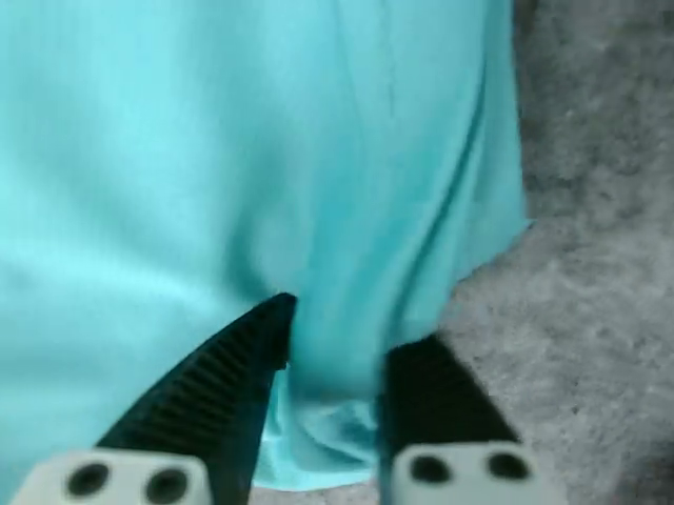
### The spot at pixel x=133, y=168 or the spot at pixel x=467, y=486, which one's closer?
The spot at pixel x=467, y=486, by the look of it.

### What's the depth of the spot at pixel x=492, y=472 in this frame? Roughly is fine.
Around 76 millimeters.

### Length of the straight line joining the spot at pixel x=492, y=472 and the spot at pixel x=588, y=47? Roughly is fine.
Straight line: 76 millimeters.

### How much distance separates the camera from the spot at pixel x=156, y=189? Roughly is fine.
Its depth is about 107 millimeters.

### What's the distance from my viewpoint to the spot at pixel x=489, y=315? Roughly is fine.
Approximately 124 millimeters.

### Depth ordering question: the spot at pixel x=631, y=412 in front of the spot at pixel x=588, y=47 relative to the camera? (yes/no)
No.

